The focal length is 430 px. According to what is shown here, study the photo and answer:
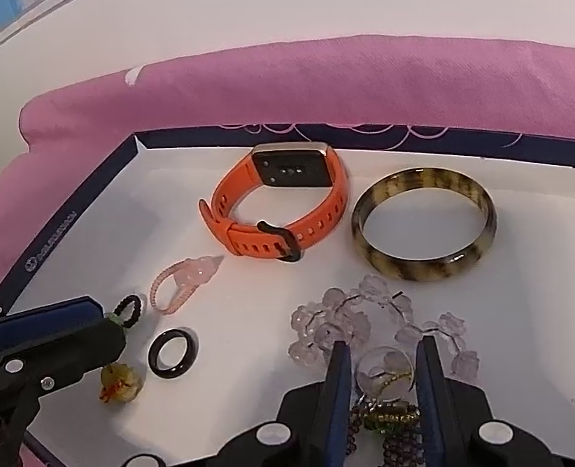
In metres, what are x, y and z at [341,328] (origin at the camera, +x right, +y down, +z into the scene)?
(0.019, 0.034, 0.152)

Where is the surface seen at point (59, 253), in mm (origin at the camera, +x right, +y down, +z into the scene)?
(-141, 11, 236)

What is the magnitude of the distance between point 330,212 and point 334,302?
0.139 ft

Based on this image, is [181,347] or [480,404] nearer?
[480,404]

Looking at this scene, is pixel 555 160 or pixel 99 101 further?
pixel 99 101

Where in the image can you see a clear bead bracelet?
[372,310]

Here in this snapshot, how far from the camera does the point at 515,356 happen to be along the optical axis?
4.90 inches

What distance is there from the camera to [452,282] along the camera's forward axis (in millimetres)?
153

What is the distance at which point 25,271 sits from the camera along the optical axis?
21.7cm

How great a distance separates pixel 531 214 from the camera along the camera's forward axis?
0.162 metres

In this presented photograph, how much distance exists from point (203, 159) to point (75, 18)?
28.0 cm

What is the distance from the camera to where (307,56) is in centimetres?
27.1

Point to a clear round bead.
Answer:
(386, 370)

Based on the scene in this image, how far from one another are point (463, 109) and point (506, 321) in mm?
146

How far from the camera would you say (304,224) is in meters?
0.179

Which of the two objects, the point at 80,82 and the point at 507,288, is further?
the point at 80,82

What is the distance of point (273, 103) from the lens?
30.0 cm

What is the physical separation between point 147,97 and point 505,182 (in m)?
0.310

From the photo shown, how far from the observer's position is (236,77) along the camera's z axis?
307mm
